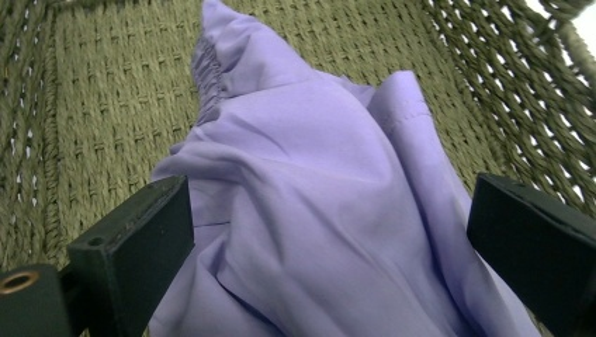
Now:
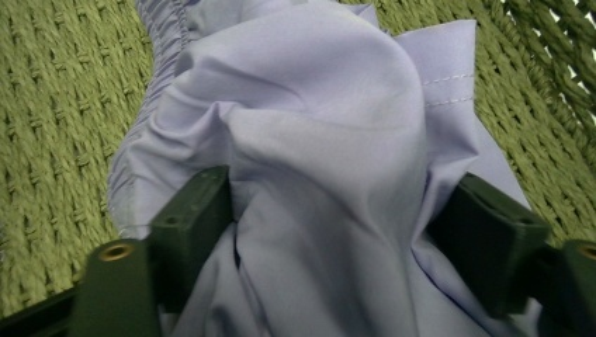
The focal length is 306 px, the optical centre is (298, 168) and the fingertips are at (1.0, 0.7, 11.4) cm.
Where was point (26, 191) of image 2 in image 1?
[84, 201]
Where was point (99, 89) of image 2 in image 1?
[152, 124]
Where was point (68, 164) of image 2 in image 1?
[121, 182]
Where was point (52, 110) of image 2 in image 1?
[113, 137]
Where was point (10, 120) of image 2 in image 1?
[78, 142]
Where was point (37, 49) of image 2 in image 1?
[106, 89]
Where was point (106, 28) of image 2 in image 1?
[163, 78]
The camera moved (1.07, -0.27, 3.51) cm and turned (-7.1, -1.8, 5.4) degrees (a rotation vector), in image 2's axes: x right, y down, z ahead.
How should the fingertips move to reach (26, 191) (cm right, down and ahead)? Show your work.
Match in image 1: (84, 201)
Lens distortion: small
With the camera's turn undone = (84, 201) rotated by (7.1, 1.8, -5.4) degrees = (102, 182)
Shift in x = 102 - 26 = 76 px
Pixels from centre = 102 - 298 = -196 px
Depth = (focal length * move right - pixels from centre * move ahead) / shift = (306 * 1.07 - (-196) * 3.51) / 76 = (327.42 - (-687.96)) / 76 = 1015.38 / 76 = 13.4 cm
Right of the camera: about -12.1 cm
Down from the camera: about 1.0 cm
From the fingertips = (right, down, depth) - fingertips = (-12.1, 1.0, 13.4) - (1.0, 0.7, 11.4) = (-13.1, 0.3, 2.0) cm
Would the fingertips close on that exact spot? no
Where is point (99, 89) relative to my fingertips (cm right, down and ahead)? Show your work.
Match in image 1: (152, 124)
Lens distortion: small
With the camera's turn undone = (152, 124) rotated by (7.1, 1.8, -5.4) degrees = (155, 99)
Shift in x = 155 - 99 = 56 px
Pixels from centre = 155 - 298 = -143 px
Depth = (focal length * move right - pixels from centre * move ahead) / shift = (306 * 1.07 - (-143) * 3.51) / 56 = (327.42 - (-501.93)) / 56 = 829.35 / 56 = 14.8 cm
Right of the camera = (x - centre x) * depth / focal length = (99 - 298) * 14.8 / 306 = -9.6 cm
Down from the camera = (y - centre y) * depth / focal length = (89 - 168) * 14.8 / 306 = -3.8 cm
From the fingertips = (right, down, depth) - fingertips = (-9.6, -3.8, 14.8) - (1.0, 0.7, 11.4) = (-10.6, -4.5, 3.4) cm
Would the fingertips close on that exact spot? no
